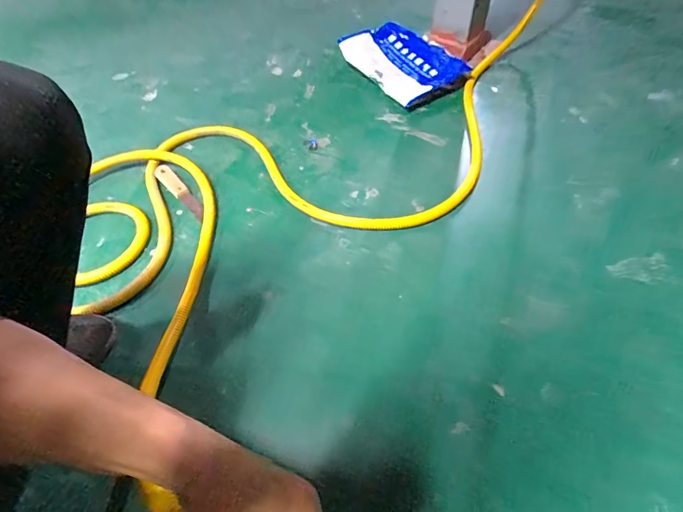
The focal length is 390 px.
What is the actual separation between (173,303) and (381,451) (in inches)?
14.74

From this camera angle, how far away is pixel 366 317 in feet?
1.858

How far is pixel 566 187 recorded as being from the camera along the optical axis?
28.07 inches

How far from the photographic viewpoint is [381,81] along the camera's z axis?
907mm

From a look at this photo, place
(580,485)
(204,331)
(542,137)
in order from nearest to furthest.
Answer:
(580,485) < (204,331) < (542,137)

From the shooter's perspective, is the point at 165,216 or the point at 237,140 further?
the point at 237,140

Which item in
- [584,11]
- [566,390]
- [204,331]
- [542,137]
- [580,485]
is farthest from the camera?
[584,11]

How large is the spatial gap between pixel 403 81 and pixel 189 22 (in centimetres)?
75.7

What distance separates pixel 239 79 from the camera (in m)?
1.034

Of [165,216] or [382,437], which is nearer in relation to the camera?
[382,437]

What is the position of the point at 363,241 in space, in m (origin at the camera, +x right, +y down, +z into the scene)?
(0.036, -0.023, 0.645)

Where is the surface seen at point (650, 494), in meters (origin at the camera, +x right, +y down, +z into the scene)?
(0.330, 0.255, 0.416)

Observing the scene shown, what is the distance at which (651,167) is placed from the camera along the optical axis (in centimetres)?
71.3

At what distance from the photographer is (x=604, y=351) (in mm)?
507

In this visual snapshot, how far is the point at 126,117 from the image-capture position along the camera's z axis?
3.581 ft

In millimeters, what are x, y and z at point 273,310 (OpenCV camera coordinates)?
(-102, 81, 581)

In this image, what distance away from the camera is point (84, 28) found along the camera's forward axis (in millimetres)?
1043

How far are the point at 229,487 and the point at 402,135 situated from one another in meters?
0.729

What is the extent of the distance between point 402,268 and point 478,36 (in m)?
0.622

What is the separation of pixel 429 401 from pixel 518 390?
0.112 m

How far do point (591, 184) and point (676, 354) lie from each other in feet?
1.082

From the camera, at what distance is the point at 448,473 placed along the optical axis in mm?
442
